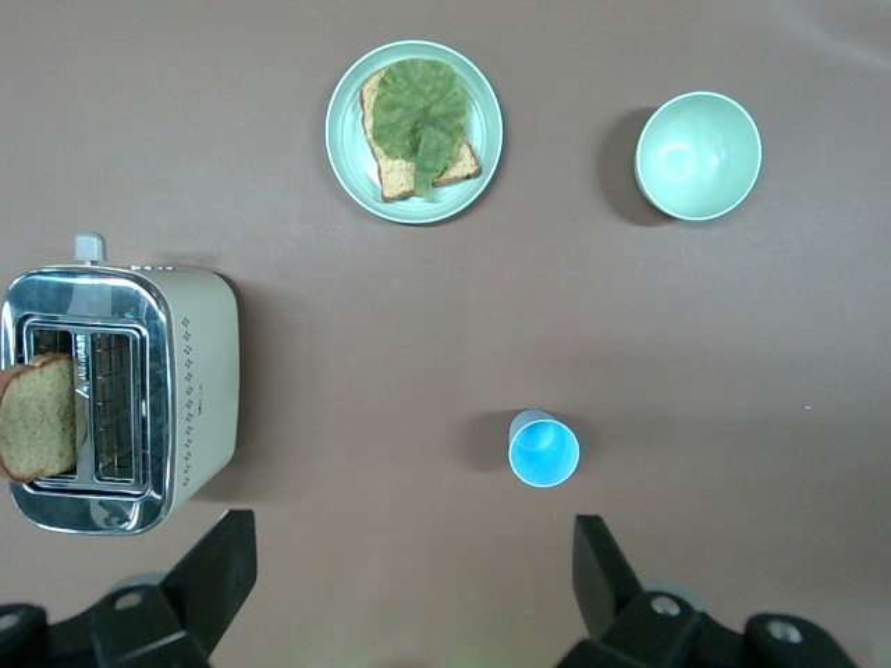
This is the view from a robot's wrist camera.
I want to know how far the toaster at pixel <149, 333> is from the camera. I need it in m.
About 0.480 m from the camera.
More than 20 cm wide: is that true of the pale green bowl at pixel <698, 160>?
no
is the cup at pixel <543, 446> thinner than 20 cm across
yes
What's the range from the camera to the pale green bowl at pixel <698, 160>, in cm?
Looks like 62.0 cm.
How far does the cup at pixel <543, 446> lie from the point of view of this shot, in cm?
The camera is 64.5 cm from the cup at pixel <543, 446>.
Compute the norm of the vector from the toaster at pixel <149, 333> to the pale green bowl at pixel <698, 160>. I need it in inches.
About 23.9 in, straight-line.
